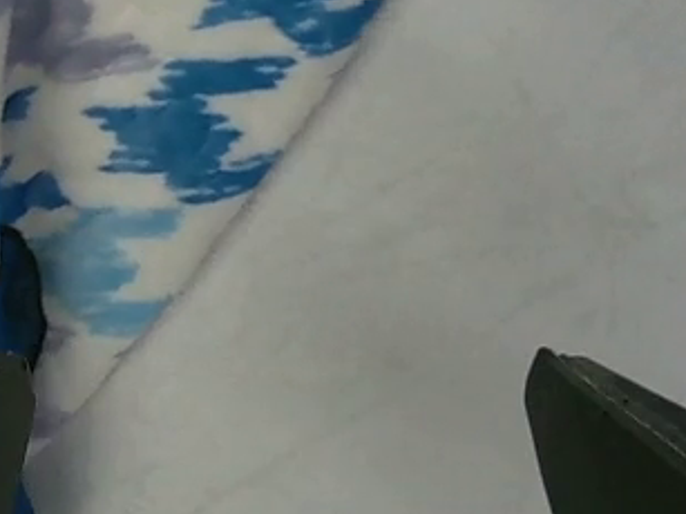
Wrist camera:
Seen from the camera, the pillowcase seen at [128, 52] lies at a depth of 13.1 in.
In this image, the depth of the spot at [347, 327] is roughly 14.5 in.
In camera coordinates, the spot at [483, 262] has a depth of 14.1 in.
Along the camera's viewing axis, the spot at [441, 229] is 14.0 in out.
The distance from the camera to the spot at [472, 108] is 13.5 in.
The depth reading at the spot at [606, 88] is 13.4 in.
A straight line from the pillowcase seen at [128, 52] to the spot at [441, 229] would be 5.6 in long.
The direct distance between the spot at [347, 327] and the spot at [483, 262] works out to 2.4 in.
